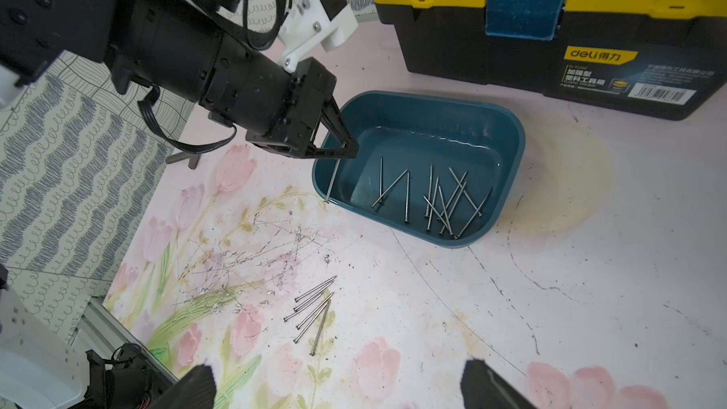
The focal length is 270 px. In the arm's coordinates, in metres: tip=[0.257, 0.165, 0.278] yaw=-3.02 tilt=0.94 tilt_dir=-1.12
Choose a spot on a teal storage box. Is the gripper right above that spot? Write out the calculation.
Teal storage box: at (434, 111)
Where the gripper would land: (427, 356)
Error right in the image ~ 0.050 m
Error up in the image ~ 0.276 m
Image right, in the arm's axes = (cos(yaw), sin(yaw)) = (cos(-3.02), sin(-3.02)) = (-0.993, -0.121)
Image up, in the arm's axes = (-sin(yaw), cos(yaw)) = (0.121, -0.993)
Move = error right * image right + error up * image up = 0.050 * (-0.993, -0.121) + 0.276 * (0.121, -0.993) = (-0.016, -0.280) m
Target = tip + move = (0.257, 0.165) + (-0.016, -0.280) = (0.241, -0.115) m
Length of the move = sqrt((-0.016)**2 + (-0.280)**2) = 0.280 m
Lined up (within 0.02 m)? 0.280 >= 0.02, so no
